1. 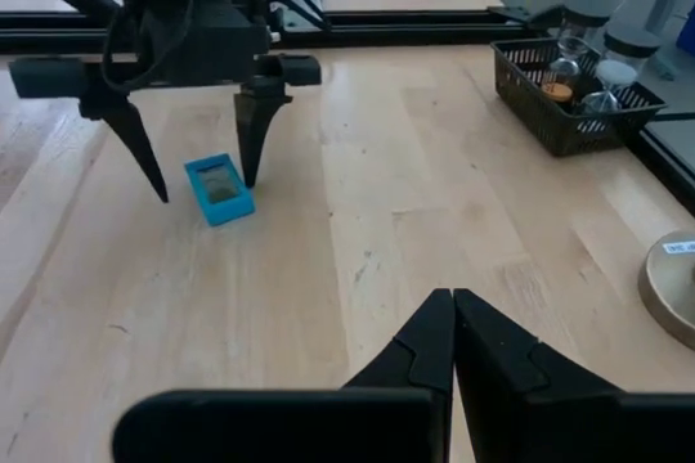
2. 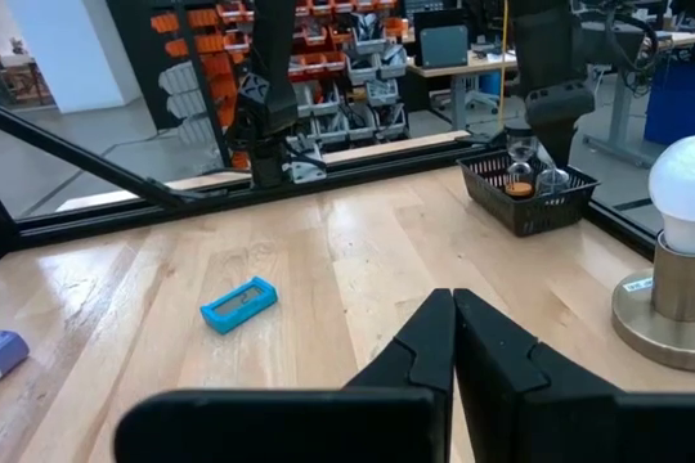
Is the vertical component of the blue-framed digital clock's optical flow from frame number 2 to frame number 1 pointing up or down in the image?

up

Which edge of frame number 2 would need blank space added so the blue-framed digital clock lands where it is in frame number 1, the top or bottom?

bottom

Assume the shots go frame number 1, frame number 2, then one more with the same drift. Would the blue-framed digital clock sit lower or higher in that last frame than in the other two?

lower

